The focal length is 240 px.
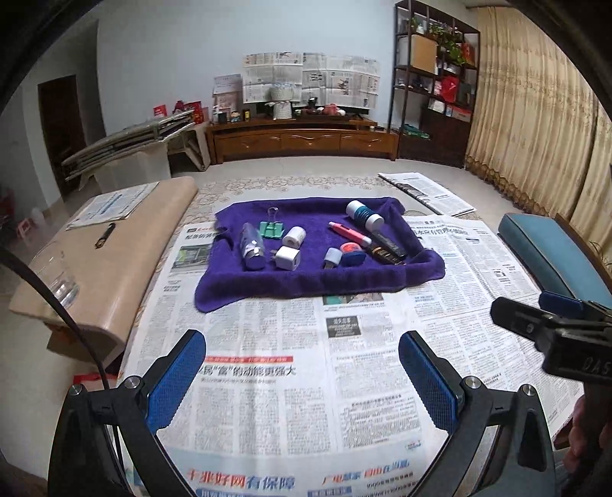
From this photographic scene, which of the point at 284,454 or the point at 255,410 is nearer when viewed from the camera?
the point at 284,454

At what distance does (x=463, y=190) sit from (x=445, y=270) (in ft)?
6.517

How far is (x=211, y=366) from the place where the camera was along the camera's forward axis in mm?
246

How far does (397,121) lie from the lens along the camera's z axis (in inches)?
83.57

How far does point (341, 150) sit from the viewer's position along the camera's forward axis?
2043 mm

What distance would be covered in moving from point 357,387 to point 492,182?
9.886ft

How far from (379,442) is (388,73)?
289.1cm

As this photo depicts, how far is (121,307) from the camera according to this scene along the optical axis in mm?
266

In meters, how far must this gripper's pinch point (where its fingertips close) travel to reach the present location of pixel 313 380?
0.142

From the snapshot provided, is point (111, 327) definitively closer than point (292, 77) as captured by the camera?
Yes

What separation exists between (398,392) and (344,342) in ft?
0.299

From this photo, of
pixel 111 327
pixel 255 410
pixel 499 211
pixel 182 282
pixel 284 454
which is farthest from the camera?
pixel 499 211

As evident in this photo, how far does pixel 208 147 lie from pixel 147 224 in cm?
187.4

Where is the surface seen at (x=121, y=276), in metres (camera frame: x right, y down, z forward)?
(-0.287, 0.017, 0.293)

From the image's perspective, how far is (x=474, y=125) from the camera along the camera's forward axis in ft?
6.031

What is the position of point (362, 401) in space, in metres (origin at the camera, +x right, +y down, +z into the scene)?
(0.065, 0.146, 0.218)

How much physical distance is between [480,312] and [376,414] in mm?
241

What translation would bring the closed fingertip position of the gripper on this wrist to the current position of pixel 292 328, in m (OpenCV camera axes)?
(-0.012, 0.044, 0.158)

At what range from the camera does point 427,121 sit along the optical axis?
2018 millimetres

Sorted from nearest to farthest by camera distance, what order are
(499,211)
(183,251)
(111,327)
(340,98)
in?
(111,327) < (183,251) < (499,211) < (340,98)

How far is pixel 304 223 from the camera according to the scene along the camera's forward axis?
0.451 metres

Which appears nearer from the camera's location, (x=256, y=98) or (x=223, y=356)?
(x=223, y=356)

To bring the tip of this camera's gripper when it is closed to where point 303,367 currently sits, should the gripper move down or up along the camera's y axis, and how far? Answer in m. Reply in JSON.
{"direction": "down", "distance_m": 0.081}

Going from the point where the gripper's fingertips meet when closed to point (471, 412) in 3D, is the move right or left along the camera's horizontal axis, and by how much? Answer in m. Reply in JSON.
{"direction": "right", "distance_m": 0.054}

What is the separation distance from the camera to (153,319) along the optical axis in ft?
0.946

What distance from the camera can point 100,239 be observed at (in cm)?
34.9

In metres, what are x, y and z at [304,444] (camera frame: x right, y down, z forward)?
(0.002, 0.177, 0.185)
